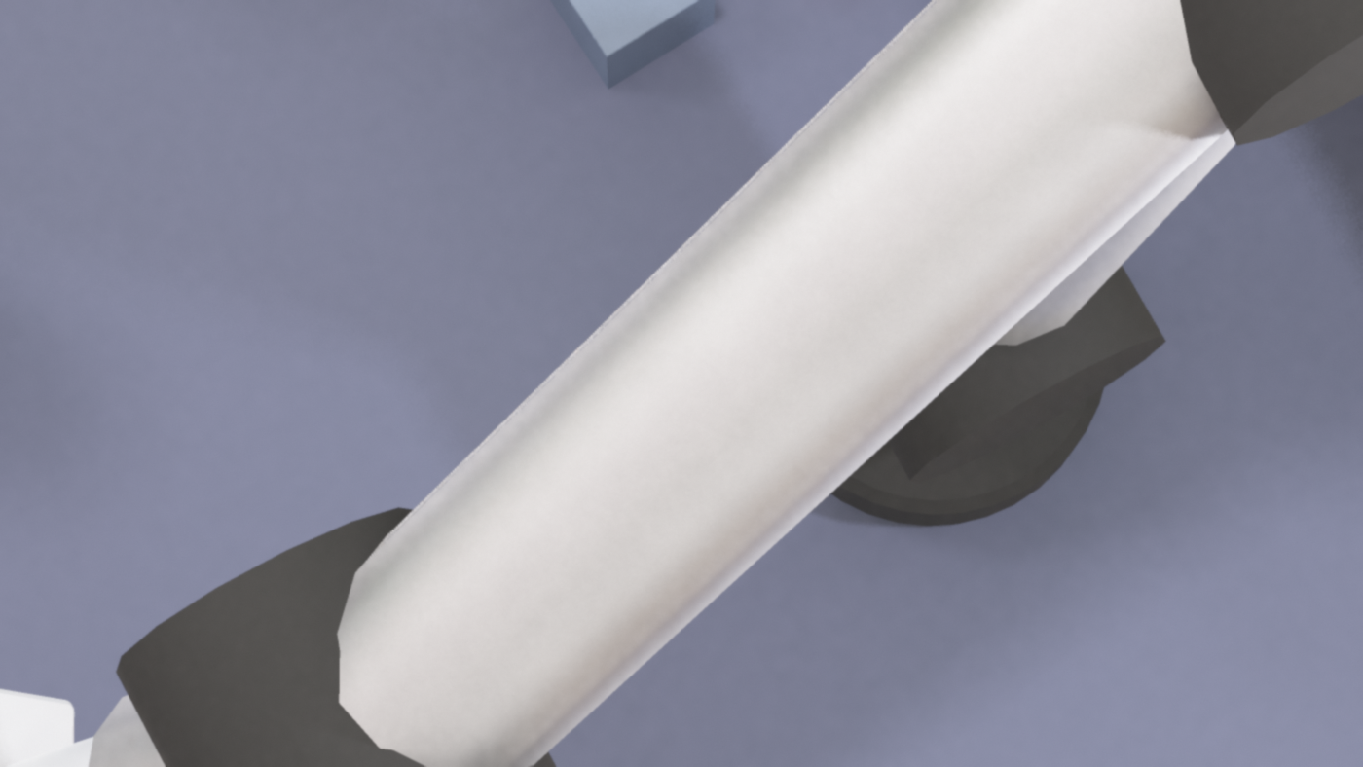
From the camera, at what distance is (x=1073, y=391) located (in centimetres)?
113.7

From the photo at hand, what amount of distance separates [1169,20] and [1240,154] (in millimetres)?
480

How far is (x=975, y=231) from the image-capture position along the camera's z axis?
850 mm

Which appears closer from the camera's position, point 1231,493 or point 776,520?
point 776,520

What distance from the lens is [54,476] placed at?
1270 mm

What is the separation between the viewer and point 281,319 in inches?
50.40

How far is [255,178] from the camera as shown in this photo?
50.73 inches

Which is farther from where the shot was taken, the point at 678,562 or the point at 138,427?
the point at 138,427

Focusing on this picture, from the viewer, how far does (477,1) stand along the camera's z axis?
51.17 inches

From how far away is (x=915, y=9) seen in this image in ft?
4.26

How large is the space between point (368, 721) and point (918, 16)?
0.22 metres

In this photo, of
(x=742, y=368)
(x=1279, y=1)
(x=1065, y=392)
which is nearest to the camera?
(x=1279, y=1)

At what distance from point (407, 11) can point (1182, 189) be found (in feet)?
1.33

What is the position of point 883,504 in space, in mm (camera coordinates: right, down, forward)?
(66, 39, 1239)

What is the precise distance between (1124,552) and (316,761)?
0.41 meters

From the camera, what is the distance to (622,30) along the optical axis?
125.4 cm

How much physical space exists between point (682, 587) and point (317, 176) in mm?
415

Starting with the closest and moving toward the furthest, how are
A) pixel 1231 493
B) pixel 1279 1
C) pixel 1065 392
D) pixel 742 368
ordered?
pixel 1279 1
pixel 742 368
pixel 1065 392
pixel 1231 493

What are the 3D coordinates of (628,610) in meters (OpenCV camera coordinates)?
(-0.013, 0.054, 0.912)

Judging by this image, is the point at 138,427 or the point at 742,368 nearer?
the point at 742,368

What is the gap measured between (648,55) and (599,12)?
36 millimetres

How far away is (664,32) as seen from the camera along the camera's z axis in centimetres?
126.9

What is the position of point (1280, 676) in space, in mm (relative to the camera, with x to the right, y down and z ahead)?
(198, 97, 1261)
